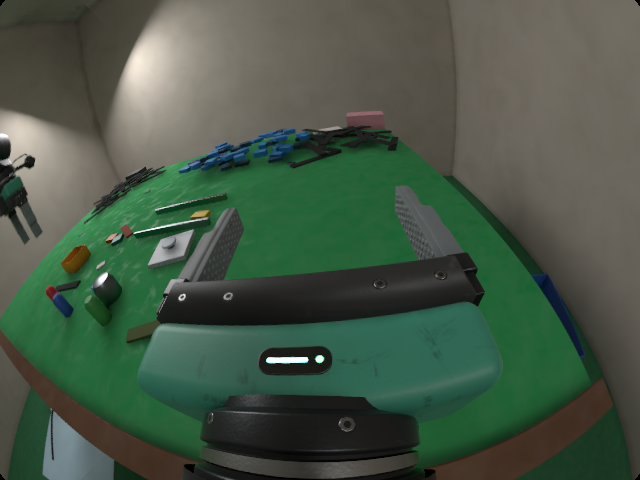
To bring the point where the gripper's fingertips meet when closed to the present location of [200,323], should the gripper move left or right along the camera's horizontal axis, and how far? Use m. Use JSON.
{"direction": "left", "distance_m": 0.037}

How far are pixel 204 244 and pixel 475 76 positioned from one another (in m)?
2.412

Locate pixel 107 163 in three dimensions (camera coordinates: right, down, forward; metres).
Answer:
(-2.768, -0.997, 2.123)

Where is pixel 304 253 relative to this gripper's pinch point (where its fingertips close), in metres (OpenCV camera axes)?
(-0.027, 0.048, 0.294)

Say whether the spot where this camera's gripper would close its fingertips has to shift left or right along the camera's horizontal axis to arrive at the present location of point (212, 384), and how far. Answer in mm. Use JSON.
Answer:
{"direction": "left", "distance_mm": 25}

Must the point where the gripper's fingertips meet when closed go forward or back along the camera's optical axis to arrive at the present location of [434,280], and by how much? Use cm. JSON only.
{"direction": "back", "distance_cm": 9.4}

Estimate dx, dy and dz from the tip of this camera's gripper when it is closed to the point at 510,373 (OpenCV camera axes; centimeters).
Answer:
(24.5, 19.2, 3.8)

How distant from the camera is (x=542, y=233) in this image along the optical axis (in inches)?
43.84

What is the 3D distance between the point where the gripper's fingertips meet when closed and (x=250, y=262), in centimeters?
33.2

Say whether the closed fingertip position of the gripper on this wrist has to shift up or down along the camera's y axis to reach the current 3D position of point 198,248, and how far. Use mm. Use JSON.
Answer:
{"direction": "down", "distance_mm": 27}

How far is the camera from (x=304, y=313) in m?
0.067

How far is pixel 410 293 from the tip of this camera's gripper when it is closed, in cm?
10.8

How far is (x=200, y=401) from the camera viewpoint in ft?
0.157

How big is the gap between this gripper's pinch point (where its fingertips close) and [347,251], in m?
0.289

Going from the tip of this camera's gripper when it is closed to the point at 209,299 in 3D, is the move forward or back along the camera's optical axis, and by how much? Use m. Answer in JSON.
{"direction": "back", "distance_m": 0.087}

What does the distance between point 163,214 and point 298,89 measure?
178.2 centimetres

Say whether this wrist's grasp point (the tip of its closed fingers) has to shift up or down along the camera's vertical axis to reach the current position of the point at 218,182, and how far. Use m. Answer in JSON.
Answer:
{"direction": "up", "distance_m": 0.213}

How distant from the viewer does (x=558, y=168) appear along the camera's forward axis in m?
0.873

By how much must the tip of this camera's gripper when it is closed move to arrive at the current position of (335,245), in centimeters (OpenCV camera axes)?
(3.3, 3.3, 30.0)

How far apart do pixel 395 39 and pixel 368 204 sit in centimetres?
210.0
